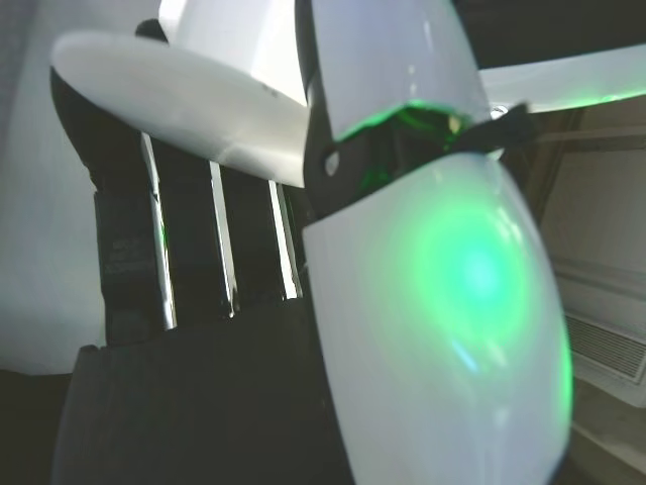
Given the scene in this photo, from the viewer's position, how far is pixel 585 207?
1375 millimetres

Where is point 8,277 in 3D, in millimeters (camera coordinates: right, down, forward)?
(-251, 20, 241)

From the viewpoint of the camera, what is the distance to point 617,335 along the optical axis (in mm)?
1225

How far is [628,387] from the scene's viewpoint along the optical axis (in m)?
1.17

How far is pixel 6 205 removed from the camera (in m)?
0.23

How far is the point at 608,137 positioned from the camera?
1.30 meters

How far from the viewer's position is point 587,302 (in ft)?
4.39

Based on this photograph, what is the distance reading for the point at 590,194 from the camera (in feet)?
4.46

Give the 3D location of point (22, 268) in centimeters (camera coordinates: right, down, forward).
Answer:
(-24.4, 1.3, 24.6)

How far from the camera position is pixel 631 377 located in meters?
1.17

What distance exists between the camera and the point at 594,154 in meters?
1.35

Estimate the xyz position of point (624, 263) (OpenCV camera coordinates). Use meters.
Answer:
(1.191, 0.046, 1.224)
